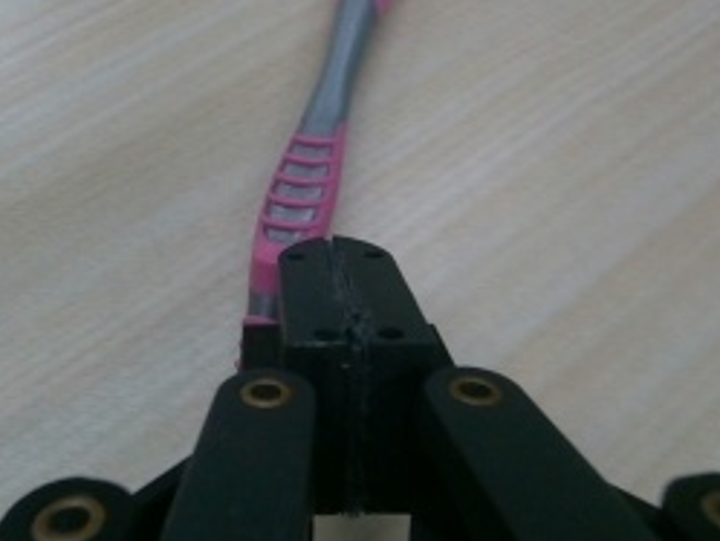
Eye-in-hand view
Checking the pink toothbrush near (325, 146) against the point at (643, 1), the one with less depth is the pink toothbrush near (325, 146).
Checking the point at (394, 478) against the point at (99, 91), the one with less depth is the point at (394, 478).
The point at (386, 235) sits 119 mm from the camera.
